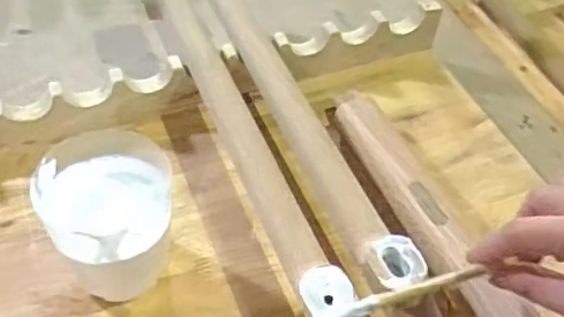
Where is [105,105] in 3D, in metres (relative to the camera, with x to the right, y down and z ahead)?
(-0.148, -0.044, 0.552)

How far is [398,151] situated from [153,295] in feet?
0.71

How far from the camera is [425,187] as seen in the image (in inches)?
19.34

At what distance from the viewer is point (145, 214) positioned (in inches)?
17.52

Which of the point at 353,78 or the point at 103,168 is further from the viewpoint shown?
the point at 353,78

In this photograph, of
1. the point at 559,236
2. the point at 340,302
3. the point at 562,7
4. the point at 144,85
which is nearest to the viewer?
the point at 559,236

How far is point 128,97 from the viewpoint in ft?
1.83

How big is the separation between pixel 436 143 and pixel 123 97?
0.900 feet

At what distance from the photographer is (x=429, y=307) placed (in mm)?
411

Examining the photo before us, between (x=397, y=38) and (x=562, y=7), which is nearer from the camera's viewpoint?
(x=397, y=38)

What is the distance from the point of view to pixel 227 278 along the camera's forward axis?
0.49 metres

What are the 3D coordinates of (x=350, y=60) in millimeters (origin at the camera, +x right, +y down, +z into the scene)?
(64, -93, 626)

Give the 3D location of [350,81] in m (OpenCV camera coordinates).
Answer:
(0.065, -0.074, 0.631)

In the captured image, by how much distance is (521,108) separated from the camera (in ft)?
2.12

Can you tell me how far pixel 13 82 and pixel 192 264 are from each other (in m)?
0.29

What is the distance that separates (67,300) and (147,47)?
0.30 metres

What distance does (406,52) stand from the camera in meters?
0.64

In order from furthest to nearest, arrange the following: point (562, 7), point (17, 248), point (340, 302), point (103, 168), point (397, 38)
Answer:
point (562, 7) → point (397, 38) → point (17, 248) → point (103, 168) → point (340, 302)

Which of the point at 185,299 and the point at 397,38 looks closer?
the point at 185,299

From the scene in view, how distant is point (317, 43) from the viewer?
2.016 ft

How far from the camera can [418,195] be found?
0.48m

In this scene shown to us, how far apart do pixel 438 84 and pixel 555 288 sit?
309mm

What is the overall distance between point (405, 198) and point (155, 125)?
0.729 ft
